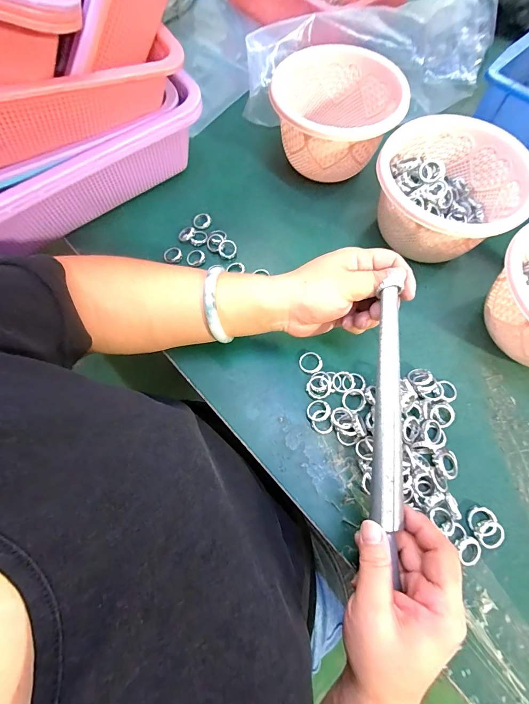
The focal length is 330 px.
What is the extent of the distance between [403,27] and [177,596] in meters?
0.584

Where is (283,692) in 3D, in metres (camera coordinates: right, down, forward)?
(0.010, 0.169, 0.163)

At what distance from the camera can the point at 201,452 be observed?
8.69 inches

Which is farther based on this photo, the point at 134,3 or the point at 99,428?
the point at 134,3

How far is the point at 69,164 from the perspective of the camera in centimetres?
30.8

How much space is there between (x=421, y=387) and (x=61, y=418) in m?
0.293

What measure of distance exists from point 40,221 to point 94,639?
35.7 cm

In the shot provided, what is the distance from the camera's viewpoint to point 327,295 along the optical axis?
0.847 feet

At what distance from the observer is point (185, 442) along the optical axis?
21.2cm

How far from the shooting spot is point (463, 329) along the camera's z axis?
1.146 ft

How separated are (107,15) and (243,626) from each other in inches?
17.36

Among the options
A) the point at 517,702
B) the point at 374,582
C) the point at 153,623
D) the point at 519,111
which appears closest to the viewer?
the point at 153,623

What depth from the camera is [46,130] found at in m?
0.293

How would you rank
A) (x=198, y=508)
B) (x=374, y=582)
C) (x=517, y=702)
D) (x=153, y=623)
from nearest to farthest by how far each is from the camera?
(x=153, y=623)
(x=198, y=508)
(x=374, y=582)
(x=517, y=702)

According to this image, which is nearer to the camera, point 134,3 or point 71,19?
point 71,19

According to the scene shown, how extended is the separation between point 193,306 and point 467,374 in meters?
0.277

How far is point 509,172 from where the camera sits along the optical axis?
13.29 inches

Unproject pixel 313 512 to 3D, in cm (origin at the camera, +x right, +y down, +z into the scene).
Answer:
(4.2, 13.9, 28.4)

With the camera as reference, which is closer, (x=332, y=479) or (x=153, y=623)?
(x=153, y=623)

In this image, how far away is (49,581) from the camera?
131 mm

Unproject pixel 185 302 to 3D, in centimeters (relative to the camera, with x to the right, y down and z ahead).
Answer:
(-6.6, -4.2, 27.7)

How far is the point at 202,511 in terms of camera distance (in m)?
0.193

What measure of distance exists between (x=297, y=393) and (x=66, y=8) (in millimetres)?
336
